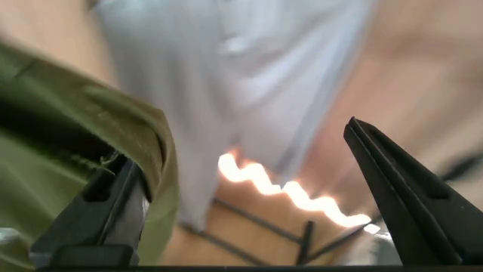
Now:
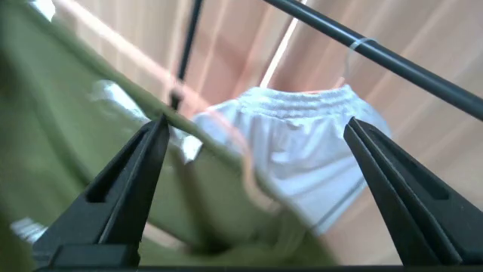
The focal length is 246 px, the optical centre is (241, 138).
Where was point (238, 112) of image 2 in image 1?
out of view
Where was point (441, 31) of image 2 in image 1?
out of view
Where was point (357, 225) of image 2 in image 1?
[348, 113]
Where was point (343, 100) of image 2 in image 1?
out of view
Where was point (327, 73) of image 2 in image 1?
out of view
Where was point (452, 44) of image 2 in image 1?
out of view
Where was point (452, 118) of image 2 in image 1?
out of view
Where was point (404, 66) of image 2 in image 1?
out of view
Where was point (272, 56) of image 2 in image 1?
out of view
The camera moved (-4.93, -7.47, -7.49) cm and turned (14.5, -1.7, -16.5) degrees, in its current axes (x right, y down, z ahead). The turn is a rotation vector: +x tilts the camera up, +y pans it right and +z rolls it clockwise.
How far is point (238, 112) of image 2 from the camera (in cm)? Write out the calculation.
In image 1: out of view, so can't triangulate
Depth ≈ 36.1 cm
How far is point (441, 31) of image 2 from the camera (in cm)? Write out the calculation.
In image 1: out of view, so can't triangulate
Depth ≈ 50.6 cm
